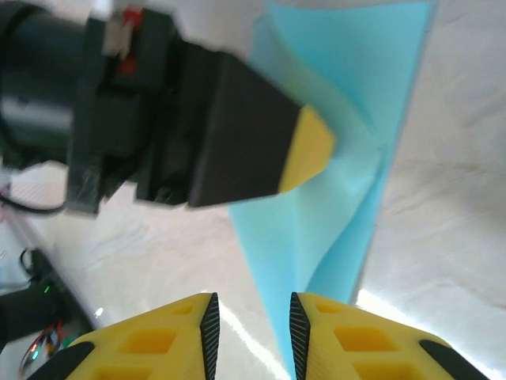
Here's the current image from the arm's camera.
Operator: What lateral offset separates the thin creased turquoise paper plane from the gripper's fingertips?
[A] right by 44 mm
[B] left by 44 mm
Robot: A
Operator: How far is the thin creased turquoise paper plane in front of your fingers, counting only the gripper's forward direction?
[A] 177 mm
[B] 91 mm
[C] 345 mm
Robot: B
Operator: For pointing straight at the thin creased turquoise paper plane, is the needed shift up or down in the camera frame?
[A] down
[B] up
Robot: B
